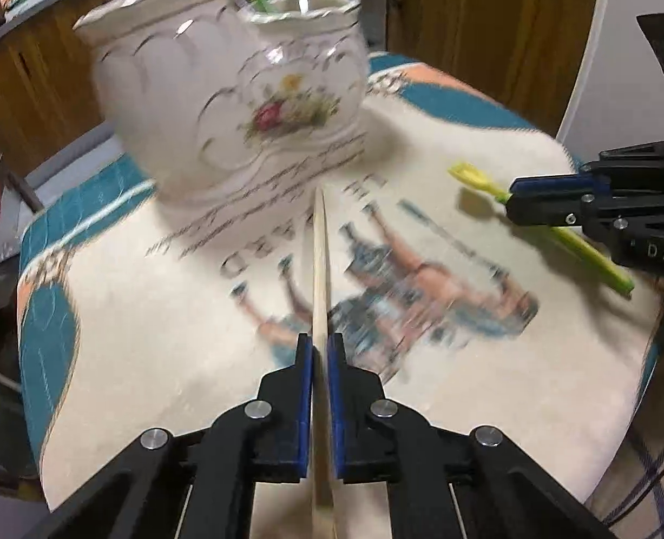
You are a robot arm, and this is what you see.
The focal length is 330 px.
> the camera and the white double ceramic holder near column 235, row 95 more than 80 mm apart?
Yes
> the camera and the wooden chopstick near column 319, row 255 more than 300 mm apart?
No
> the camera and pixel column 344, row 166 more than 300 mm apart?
No
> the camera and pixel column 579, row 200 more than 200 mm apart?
No
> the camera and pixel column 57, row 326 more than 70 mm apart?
Yes
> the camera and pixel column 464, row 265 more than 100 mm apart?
Yes
